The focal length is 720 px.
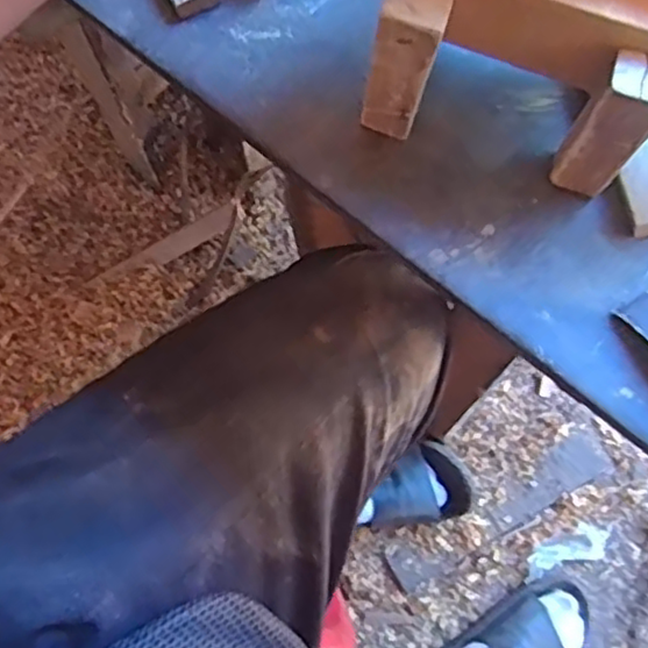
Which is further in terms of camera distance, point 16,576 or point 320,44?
point 16,576

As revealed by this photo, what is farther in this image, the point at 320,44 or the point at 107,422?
the point at 107,422

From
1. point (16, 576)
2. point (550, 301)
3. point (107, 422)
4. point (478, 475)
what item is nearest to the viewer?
point (550, 301)

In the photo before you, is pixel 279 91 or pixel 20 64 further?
pixel 20 64

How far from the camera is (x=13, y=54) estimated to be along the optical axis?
39.86 inches

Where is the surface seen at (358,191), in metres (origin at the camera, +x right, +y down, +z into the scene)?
(0.014, -0.055, 0.294)

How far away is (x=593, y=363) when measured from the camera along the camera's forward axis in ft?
0.877

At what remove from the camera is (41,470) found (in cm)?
39.4

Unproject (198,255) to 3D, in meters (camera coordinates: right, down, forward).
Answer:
(-0.173, -0.095, 0.990)

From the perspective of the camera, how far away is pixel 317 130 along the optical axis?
0.301 meters

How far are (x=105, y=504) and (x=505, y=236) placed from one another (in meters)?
0.244

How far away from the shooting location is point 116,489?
1.261 ft

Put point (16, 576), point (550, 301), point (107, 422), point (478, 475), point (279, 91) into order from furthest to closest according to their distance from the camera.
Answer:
point (478, 475) > point (107, 422) > point (16, 576) > point (279, 91) > point (550, 301)

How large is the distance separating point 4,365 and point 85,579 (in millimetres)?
677

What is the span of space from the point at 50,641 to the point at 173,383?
14.5cm

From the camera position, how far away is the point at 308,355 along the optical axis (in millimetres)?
447

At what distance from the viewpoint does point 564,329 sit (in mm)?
272

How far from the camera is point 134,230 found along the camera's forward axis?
1018 millimetres

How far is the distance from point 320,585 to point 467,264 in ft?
0.787

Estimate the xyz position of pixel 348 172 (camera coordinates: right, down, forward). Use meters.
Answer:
(0.010, -0.063, 0.297)

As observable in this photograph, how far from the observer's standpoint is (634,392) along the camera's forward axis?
0.869 feet

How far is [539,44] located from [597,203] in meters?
0.074

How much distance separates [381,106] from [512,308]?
9.4cm
